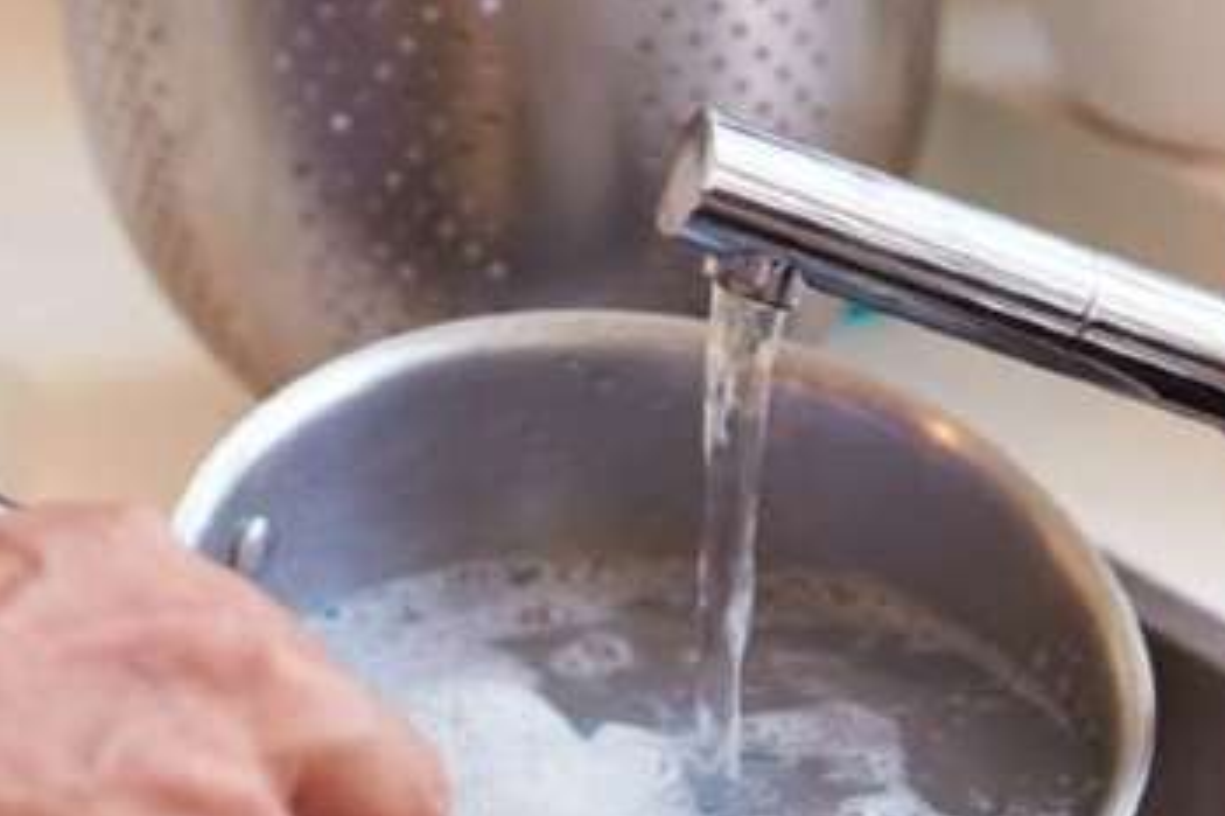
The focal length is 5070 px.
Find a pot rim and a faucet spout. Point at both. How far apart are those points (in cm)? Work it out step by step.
Pot rim: at (803, 376), depth ≈ 90.4 cm
Faucet spout: at (1184, 344), depth ≈ 81.9 cm
Difference in the image plane ≈ 6.1 cm
Depth difference = 90.4 - 81.9 = 8.5 cm
Total distance = √(difference in the image plane² + depth difference²) = √(6.1² + 8.5²) = 10.5 cm
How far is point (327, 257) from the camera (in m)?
0.963
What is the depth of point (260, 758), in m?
0.692
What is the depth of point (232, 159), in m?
0.957
